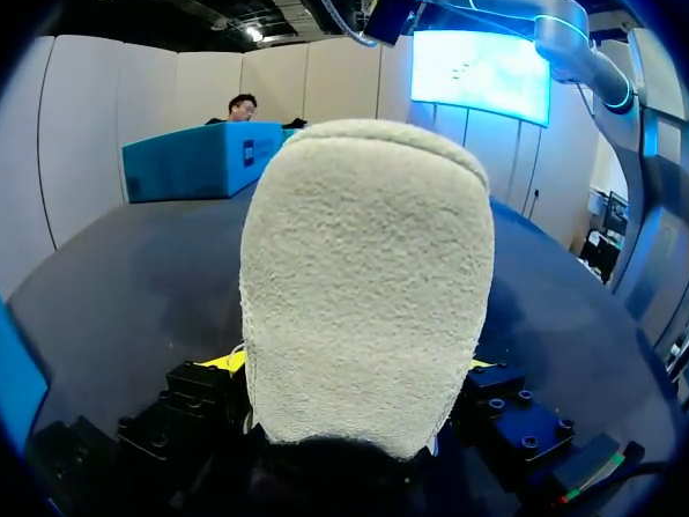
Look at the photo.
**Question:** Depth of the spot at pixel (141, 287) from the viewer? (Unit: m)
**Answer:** around 0.17 m

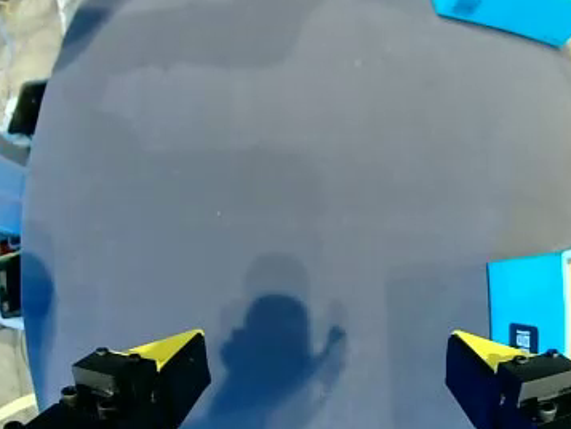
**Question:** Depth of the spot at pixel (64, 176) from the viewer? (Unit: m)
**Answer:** around 0.39 m

